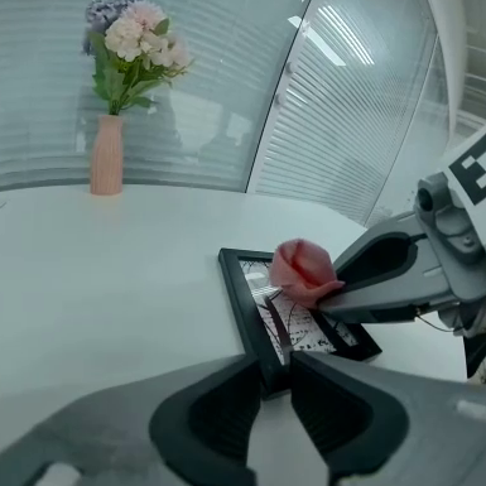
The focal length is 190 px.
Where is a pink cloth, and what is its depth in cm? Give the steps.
Position in the image: (302, 270)
Edges: (276, 250), (329, 291)
Size in the image = √((329 − 276)² + (291 − 250)²) = 67 px
True size ≈ 5.3 cm
Depth = focal length × true size / size in the image = 190 × 5.3 / 67 = 15.0 cm
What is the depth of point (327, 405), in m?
0.07
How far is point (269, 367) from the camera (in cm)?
12.0
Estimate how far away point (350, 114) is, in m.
0.62
